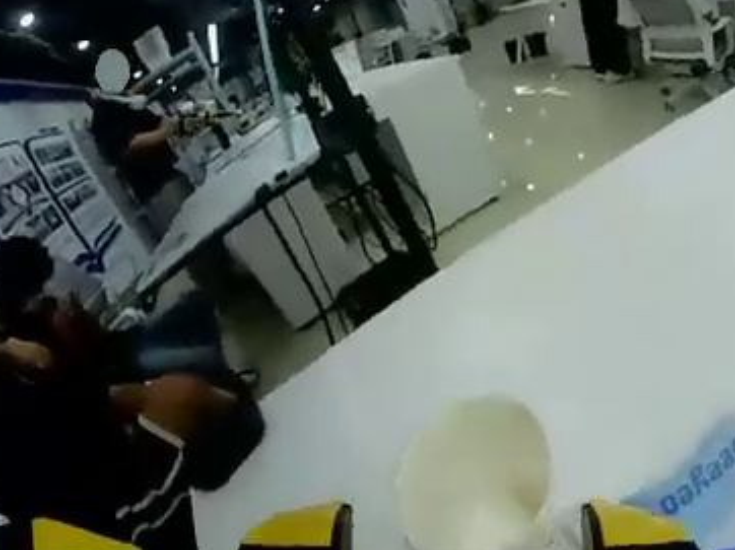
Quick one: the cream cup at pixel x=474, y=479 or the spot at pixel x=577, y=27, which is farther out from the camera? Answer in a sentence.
The farther one is the spot at pixel x=577, y=27.

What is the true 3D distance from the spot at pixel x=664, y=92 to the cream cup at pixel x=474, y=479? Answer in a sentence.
It comes to 10.3 ft.

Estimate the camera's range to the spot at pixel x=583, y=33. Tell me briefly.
9.8 ft from the camera.

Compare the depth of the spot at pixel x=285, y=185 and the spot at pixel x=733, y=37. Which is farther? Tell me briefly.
The spot at pixel x=733, y=37, I'd say.

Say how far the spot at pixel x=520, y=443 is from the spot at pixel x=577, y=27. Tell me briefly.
~13.5 ft

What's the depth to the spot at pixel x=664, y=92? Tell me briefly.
Close to 7.3 ft.

